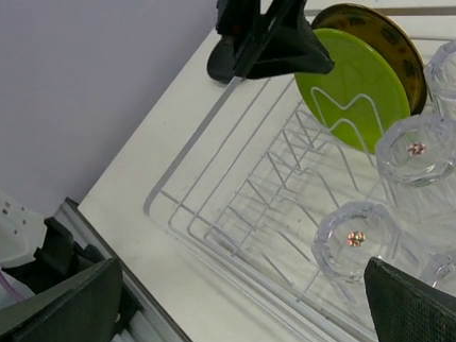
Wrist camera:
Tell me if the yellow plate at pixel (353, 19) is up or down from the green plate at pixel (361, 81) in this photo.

Up.

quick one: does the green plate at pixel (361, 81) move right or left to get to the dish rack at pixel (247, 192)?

Left.

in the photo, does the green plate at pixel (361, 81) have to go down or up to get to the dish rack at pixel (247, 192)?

Down.

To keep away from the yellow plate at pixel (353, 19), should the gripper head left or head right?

Left.

